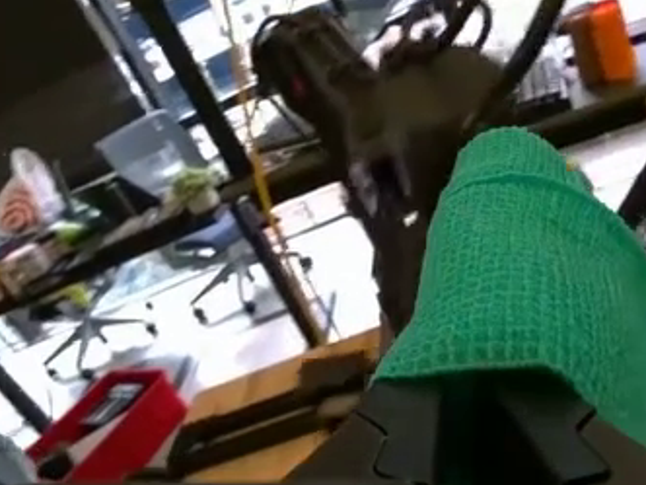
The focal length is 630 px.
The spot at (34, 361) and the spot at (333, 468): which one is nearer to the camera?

the spot at (333, 468)

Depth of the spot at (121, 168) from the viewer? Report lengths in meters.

about 3.29 metres

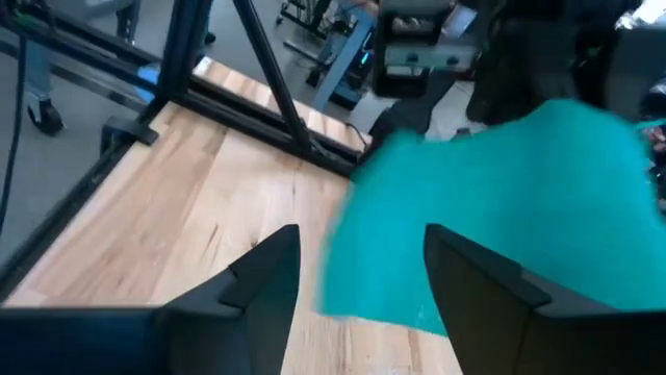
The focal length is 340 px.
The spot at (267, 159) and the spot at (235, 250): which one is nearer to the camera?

the spot at (235, 250)

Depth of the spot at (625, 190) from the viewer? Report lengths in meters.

about 0.13 metres

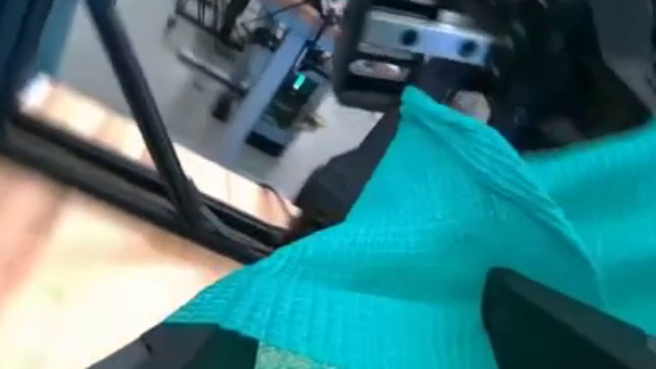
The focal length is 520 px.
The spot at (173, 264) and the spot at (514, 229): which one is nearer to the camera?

the spot at (514, 229)

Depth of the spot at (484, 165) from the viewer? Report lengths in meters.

about 0.11 metres

